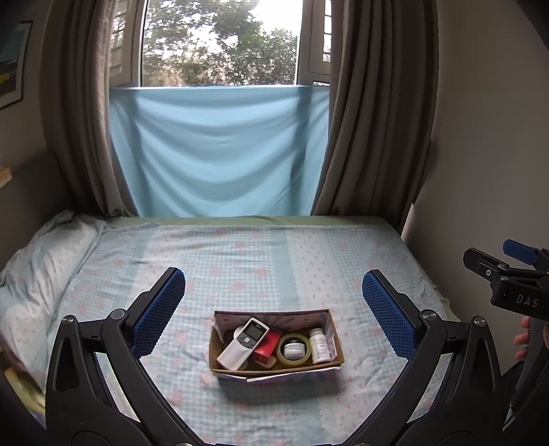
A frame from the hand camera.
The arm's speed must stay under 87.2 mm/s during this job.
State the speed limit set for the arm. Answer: The arm's speed must stay under 87.2 mm/s.
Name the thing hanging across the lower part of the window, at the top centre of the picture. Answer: It is a light blue cloth.
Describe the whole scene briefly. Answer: A bedroom is seen from over a bed with a pale patterned cover, where a small container holds several household items. Behind it is a window with dark curtains on both sides and trees visible outside. Black gripper jaws with blue pads reach in from the bottom of the view.
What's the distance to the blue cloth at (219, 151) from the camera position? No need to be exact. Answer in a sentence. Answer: From the viewpoint of this photo, the blue cloth at (219, 151) is 966 millimeters away.
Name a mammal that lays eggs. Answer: The platypus
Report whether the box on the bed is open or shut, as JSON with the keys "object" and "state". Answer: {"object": "box", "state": "open"}
